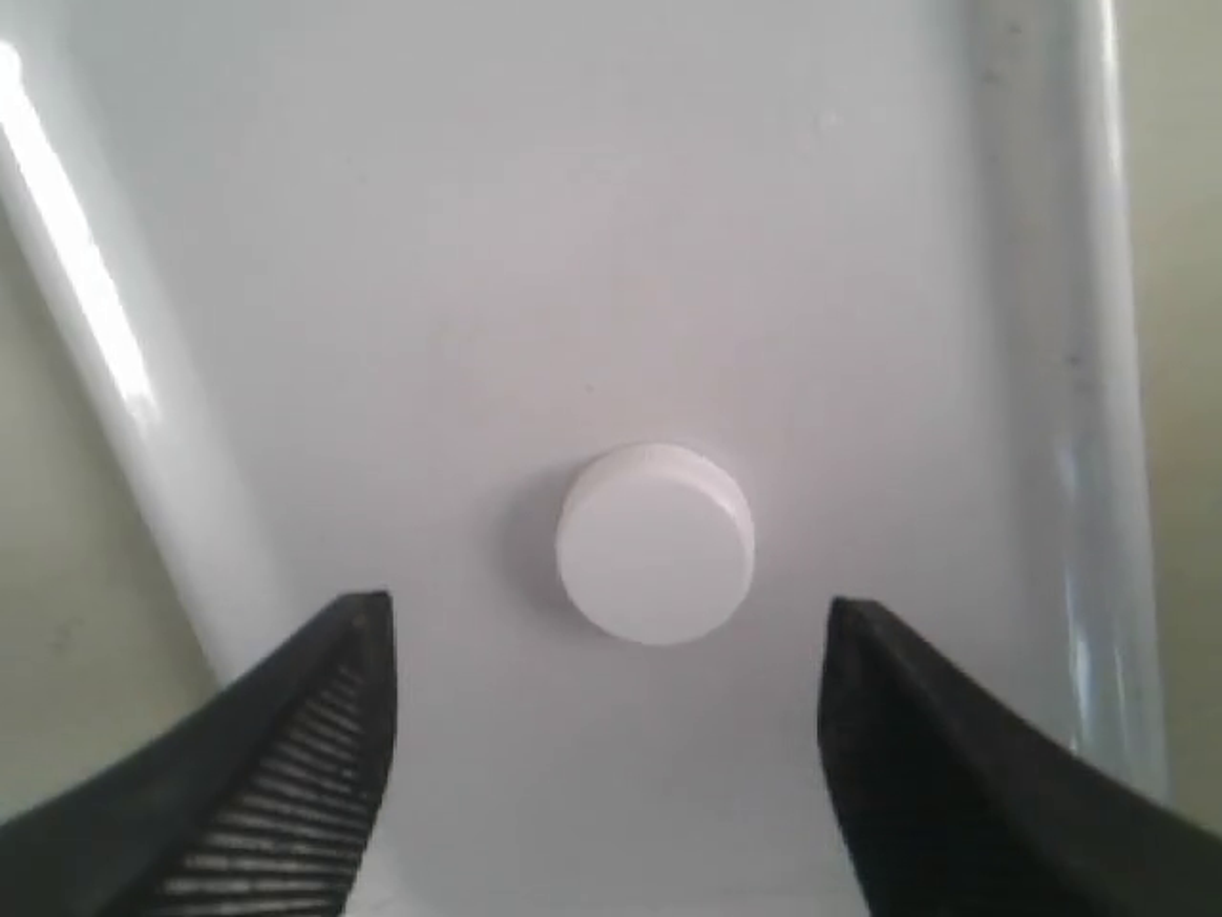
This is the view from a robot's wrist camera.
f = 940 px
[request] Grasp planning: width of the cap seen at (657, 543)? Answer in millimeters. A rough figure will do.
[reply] 39 millimeters
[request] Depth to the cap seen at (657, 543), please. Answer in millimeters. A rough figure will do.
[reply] 181 millimeters
